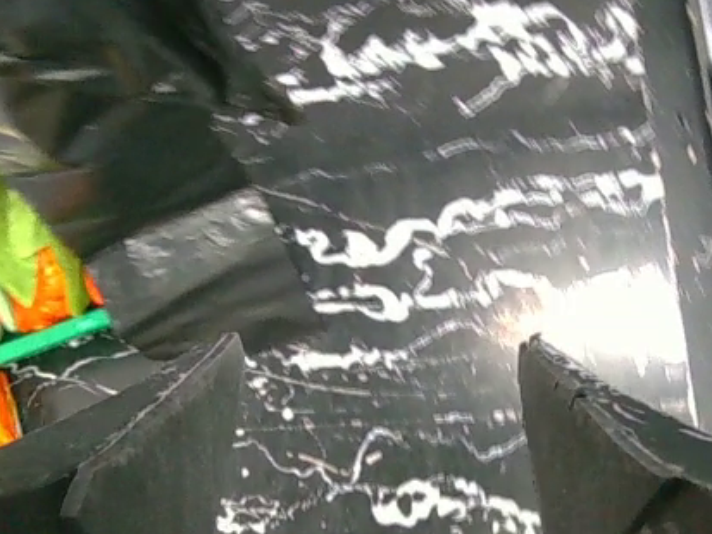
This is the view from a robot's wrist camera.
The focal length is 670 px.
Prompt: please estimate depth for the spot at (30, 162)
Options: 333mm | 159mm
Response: 333mm

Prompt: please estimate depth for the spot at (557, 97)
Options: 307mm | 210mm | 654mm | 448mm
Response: 448mm

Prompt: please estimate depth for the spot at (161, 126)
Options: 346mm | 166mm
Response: 346mm

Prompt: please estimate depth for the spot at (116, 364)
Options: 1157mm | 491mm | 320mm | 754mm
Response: 491mm

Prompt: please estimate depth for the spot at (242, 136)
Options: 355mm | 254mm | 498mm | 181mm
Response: 498mm

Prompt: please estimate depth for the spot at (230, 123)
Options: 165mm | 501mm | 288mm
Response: 501mm

